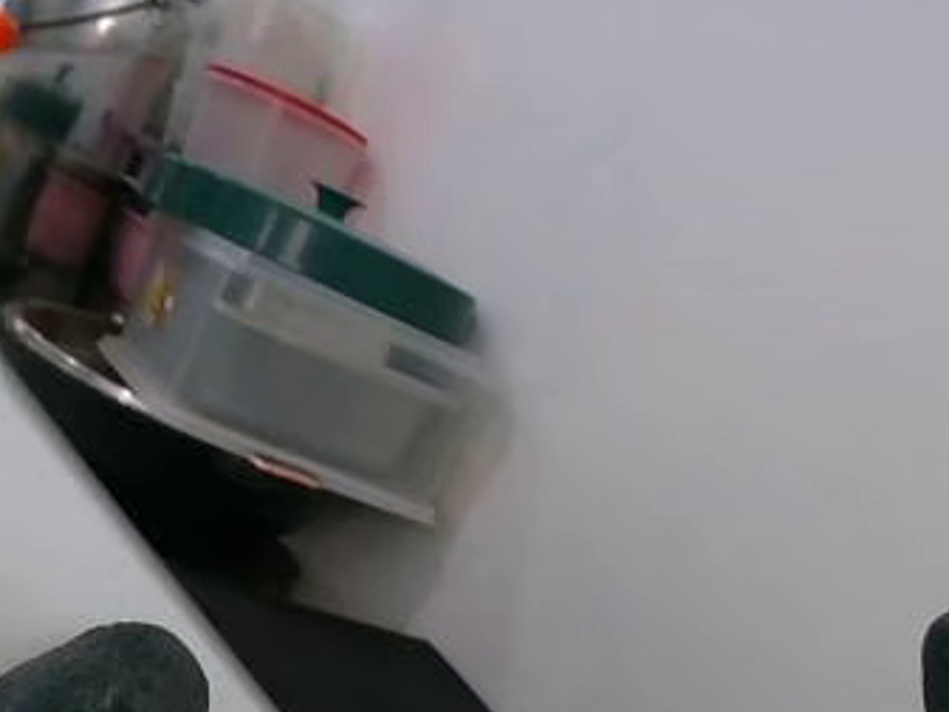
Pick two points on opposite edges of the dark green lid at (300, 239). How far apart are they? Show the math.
True span ≈ 30.8 cm
Opposite edges: (155, 174), (477, 320)
Apparent span = √((477 − 155)² + (320 − 174)²) = 354 px
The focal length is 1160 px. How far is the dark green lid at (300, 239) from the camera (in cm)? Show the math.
Depth = focal length × true span ÷ apparent span = 1160 × 30.8 ÷ 354 = 100.9 cm
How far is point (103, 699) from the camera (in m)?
0.081
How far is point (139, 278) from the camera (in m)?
1.072
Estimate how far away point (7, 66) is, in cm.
114.7
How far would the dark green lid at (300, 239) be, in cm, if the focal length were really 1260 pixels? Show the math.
Depth = focal length × true span ÷ apparent span = 1260 × 30.8 ÷ 354 = 109.6 cm
